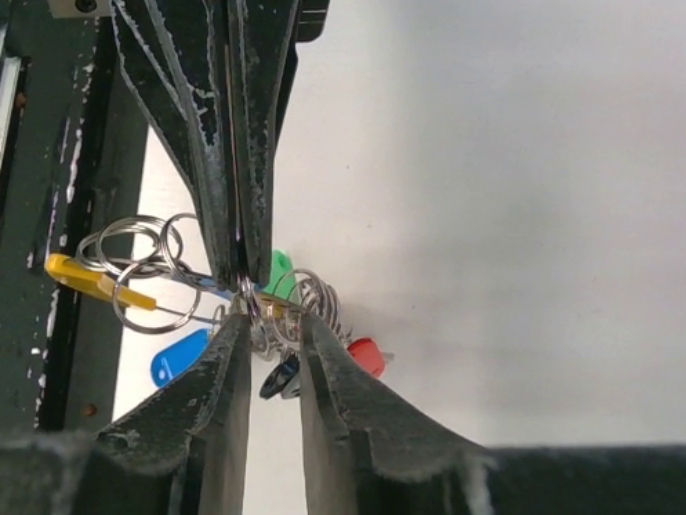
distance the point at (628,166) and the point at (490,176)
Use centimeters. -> The distance from the point at (628,166) to the point at (490,176) is 7.7 centimetres.
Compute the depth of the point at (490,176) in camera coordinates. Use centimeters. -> Relative to the camera, the point at (490,176) sits at a depth of 34.8 centimetres.
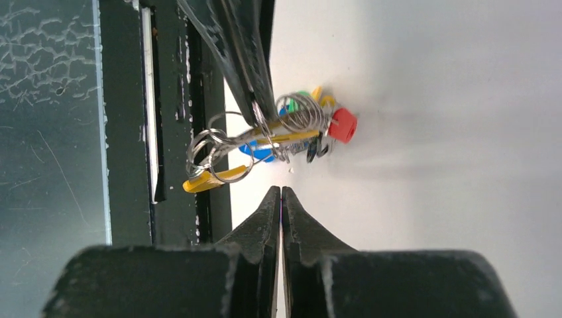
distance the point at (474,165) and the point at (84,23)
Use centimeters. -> The distance from the point at (474,165) to the point at (84,23) is 47.0 centimetres.
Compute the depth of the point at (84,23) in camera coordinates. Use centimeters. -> Relative to the camera, the point at (84,23) sits at a depth of 35.4 centimetres.
